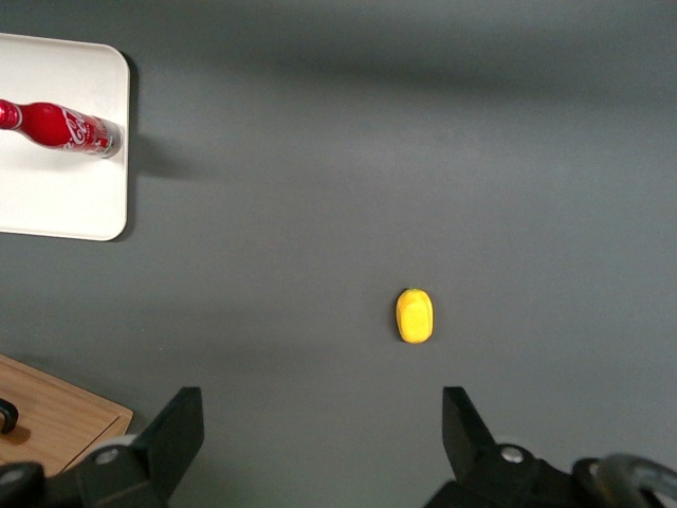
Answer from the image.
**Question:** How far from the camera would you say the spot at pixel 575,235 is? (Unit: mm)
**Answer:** 608 mm

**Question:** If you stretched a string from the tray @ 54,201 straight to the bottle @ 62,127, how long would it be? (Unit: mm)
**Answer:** 170 mm

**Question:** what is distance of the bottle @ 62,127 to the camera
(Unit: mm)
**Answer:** 452 mm

